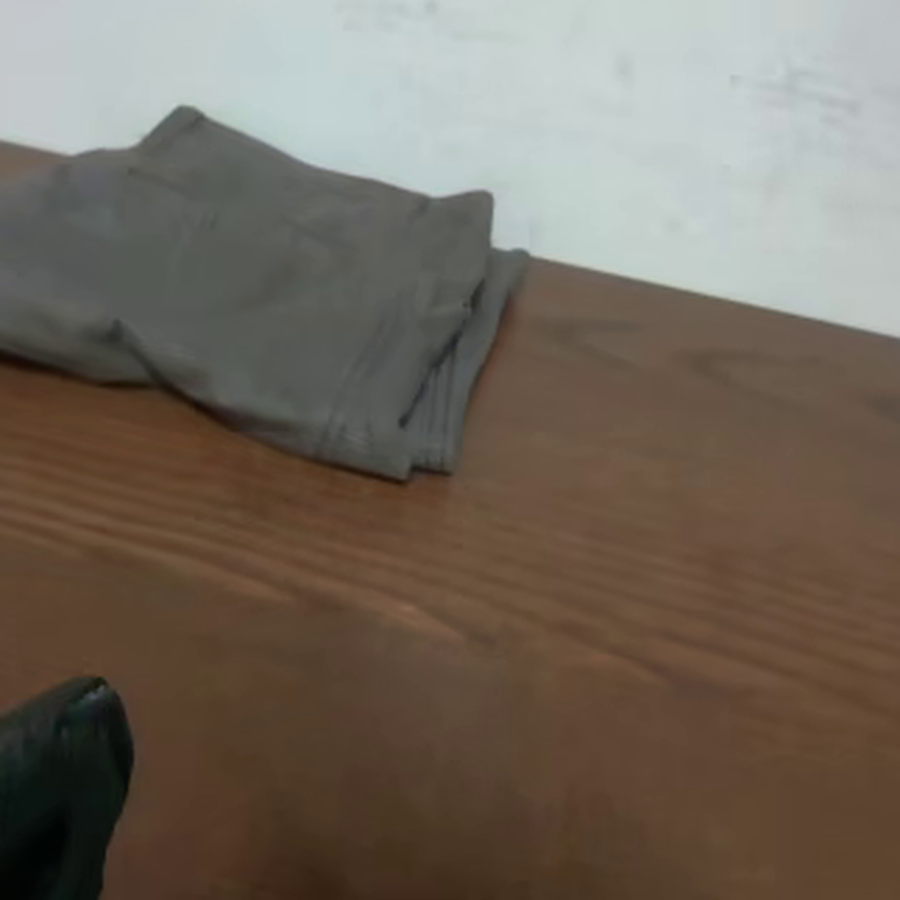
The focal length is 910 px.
(1) How far does the grey cloth near (213, 271) sit to either side of the jaws? Answer in cm. Use signs: + is right.
Solution: -16.4
(2) How far does the hand need to go straight ahead to be even with the grey cloth near (213, 271)? Answer in cm.
Solution: 34.1
